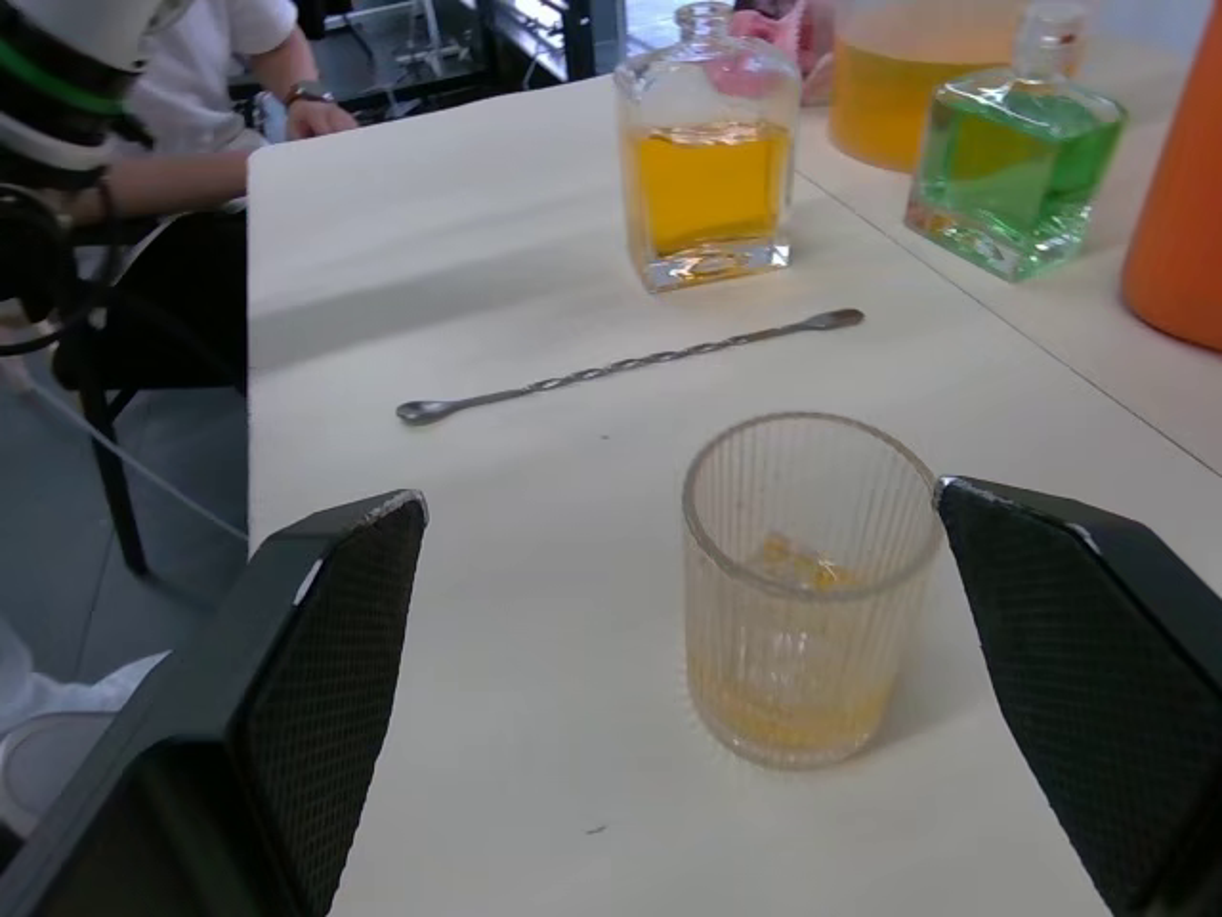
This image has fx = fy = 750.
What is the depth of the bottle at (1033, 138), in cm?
39.5
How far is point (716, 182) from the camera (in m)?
0.41
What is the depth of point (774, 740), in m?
0.23
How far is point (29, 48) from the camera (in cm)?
30.5
